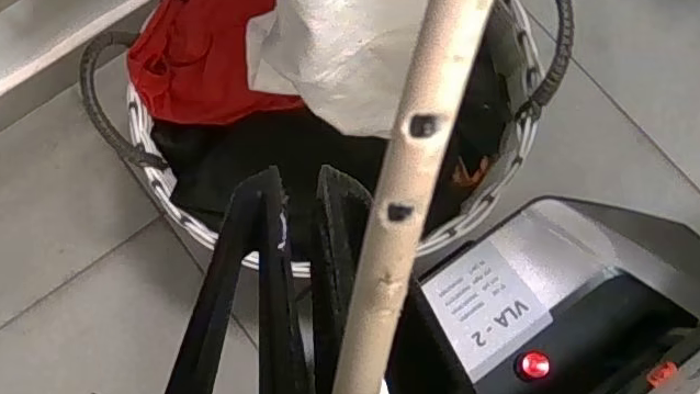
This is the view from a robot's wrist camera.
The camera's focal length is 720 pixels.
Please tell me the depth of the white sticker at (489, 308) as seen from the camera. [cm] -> 70.2 cm from the camera.
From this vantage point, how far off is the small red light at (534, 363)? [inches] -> Roughly 27.5 in.
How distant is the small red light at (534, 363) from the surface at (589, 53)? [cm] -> roughly 55.0 cm
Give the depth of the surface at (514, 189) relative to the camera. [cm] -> I'd say 101.2 cm.
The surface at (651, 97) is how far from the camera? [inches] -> 42.3 in, roughly.
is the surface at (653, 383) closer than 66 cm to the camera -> yes
